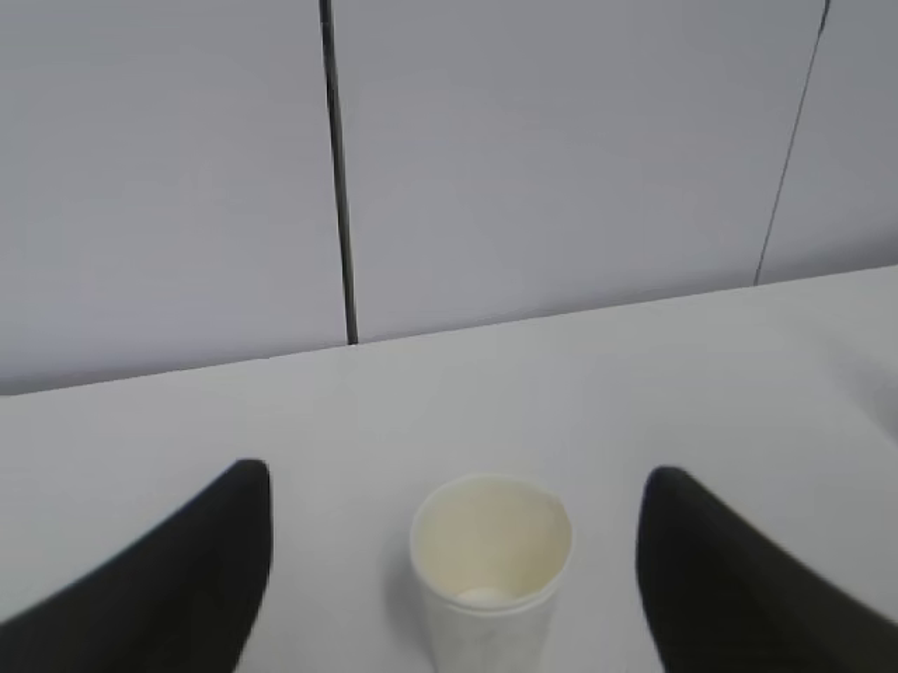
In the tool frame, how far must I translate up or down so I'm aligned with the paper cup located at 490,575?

Down by 19.1cm.

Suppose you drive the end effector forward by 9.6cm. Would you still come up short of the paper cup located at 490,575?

Yes.

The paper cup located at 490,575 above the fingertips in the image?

No.

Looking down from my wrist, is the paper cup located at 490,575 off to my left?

No.

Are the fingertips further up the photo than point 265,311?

No.

